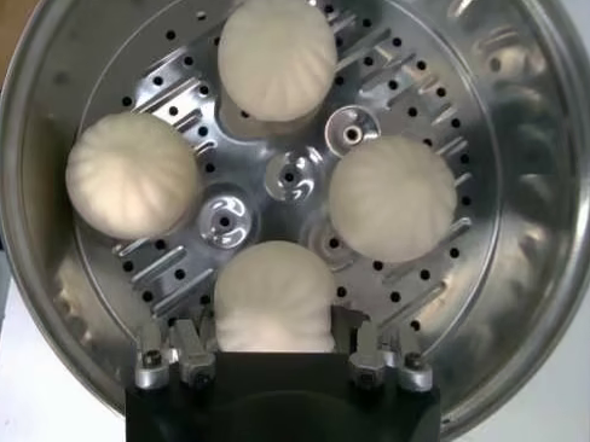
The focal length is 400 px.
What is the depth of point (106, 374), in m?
0.18
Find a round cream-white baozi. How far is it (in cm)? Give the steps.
Pixel: (132, 170)
Opposite edges: (79, 141), (184, 211)
Size in the image = √((184 - 79)² + (211 - 141)²) = 126 px
Physical size ≈ 7.0 cm
Depth = focal length × physical size / size in the image = 400 × 7.0 / 126 = 22.2 cm
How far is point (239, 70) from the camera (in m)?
0.23
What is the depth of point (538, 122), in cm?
21.2
